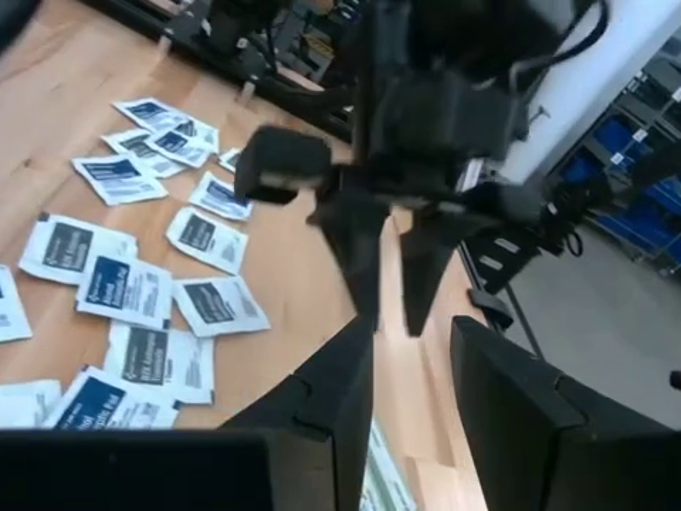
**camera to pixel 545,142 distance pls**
Approx. 3907 mm

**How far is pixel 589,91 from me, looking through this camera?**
Approx. 3657 mm

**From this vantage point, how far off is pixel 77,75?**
Approx. 425 mm

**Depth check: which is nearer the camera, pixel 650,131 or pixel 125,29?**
Pixel 125,29

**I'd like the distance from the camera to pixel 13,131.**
Approx. 332 mm

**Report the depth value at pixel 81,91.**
Approx. 412 mm

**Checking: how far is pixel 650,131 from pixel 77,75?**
Approx. 4781 mm

